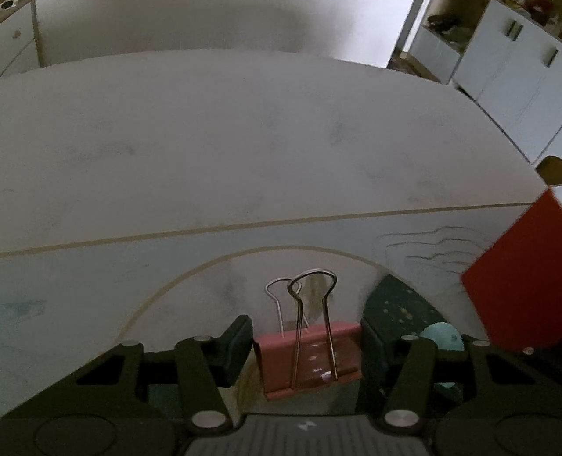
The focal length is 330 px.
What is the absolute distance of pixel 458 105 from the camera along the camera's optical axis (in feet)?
1.351

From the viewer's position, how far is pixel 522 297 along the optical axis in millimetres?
162

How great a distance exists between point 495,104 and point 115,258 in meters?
2.280

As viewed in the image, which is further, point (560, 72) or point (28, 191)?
point (560, 72)

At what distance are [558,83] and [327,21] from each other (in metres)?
1.415

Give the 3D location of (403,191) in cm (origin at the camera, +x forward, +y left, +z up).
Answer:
(25.9, -10.2, 3.1)

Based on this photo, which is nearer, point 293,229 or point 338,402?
point 338,402

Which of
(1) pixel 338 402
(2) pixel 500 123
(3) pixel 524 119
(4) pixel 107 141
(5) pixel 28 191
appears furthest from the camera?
(2) pixel 500 123

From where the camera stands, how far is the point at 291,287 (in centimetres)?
18.8

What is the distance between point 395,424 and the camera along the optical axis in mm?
52

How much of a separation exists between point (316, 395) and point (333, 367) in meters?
0.035

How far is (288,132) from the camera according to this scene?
0.280 meters

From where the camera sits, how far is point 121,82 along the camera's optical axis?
293 millimetres

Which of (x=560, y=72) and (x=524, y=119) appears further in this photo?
(x=524, y=119)

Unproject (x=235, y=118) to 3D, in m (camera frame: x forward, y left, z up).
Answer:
(0.279, 0.041, 0.097)

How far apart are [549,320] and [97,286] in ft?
0.880

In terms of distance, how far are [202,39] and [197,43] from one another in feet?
0.063

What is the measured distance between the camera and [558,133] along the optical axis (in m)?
1.269

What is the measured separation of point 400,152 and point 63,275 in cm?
29.5

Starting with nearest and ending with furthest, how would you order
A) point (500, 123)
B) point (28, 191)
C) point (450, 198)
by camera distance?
1. point (28, 191)
2. point (450, 198)
3. point (500, 123)

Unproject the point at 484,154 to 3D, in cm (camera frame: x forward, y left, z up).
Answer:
(33.8, -24.6, 9.4)

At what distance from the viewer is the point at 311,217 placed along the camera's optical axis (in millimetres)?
223

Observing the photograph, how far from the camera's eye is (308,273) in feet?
0.643
